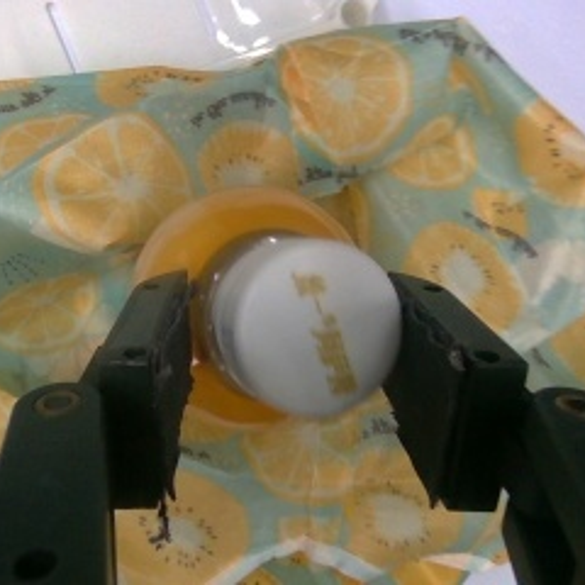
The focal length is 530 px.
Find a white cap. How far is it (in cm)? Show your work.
Position in the image: (303, 301)
Endpoints: (213, 326), (398, 326)
Size in pixels = 398 − 213 = 185 px
Real size ≈ 3.1 cm
Depth = focal length × real size / size in pixels = 530 × 3.1 / 185 = 8.9 cm
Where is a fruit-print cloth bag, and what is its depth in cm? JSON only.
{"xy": [383, 118], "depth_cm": 19.3}
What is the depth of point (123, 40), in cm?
23.3
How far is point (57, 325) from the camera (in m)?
0.228
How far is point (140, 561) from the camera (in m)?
0.178
